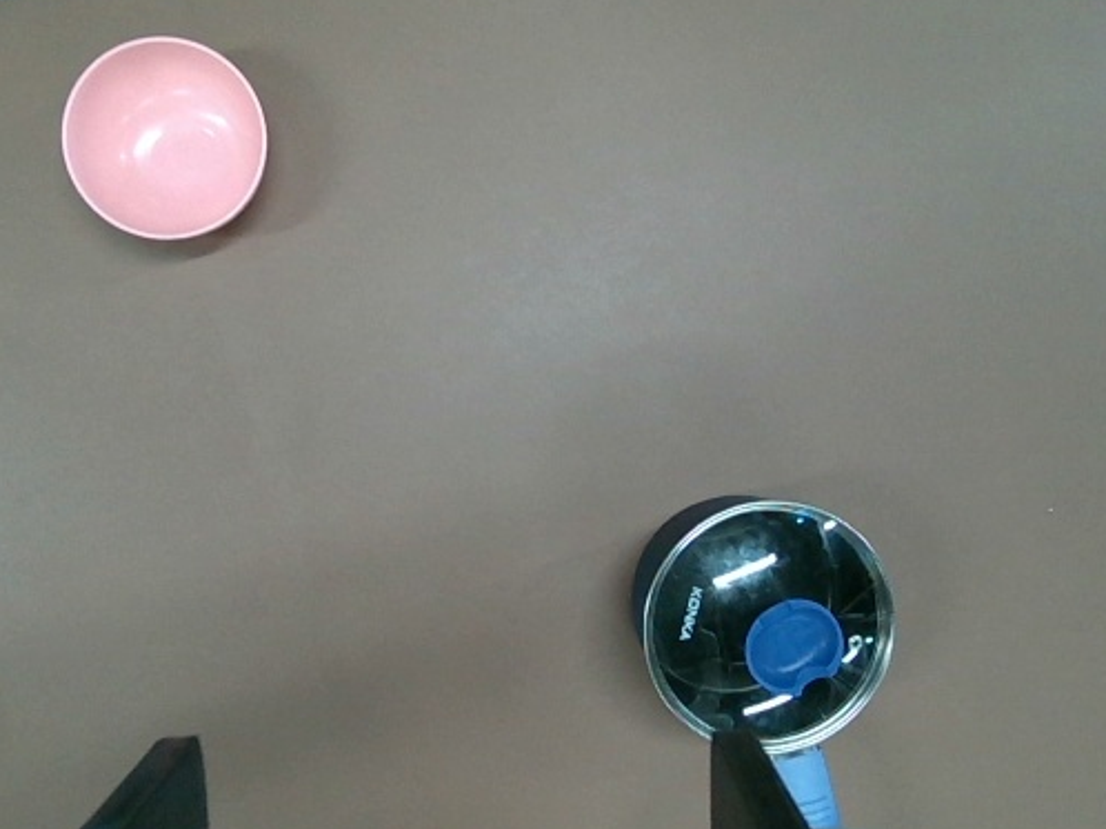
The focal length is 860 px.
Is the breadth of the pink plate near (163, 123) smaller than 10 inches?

yes

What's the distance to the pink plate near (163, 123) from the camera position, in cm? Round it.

62 centimetres

